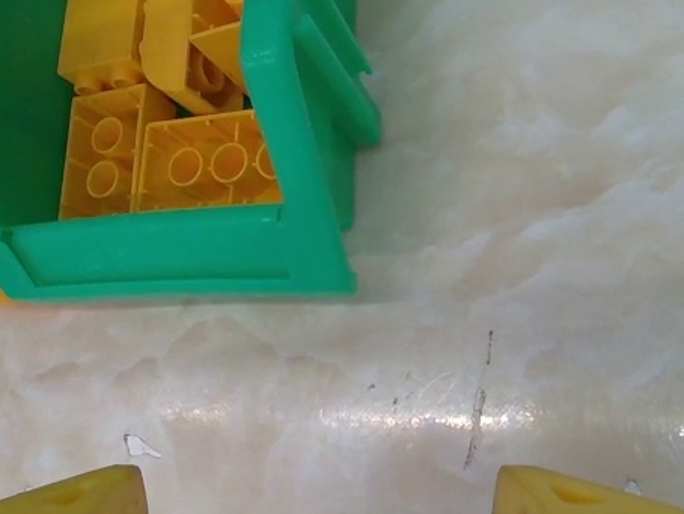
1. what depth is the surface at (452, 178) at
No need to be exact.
The surface at (452, 178) sits 18 cm from the camera.
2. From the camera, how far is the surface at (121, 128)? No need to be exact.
Looking through the camera, the surface at (121, 128) is about 20 cm away.
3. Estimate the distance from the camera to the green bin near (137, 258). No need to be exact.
The distance from the camera to the green bin near (137, 258) is 17 cm.
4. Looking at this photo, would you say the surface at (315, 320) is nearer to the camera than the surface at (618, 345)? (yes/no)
no
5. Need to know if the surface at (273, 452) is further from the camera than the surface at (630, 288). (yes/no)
yes
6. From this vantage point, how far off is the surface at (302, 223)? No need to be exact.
The surface at (302, 223) appears at a camera distance of 14 cm.
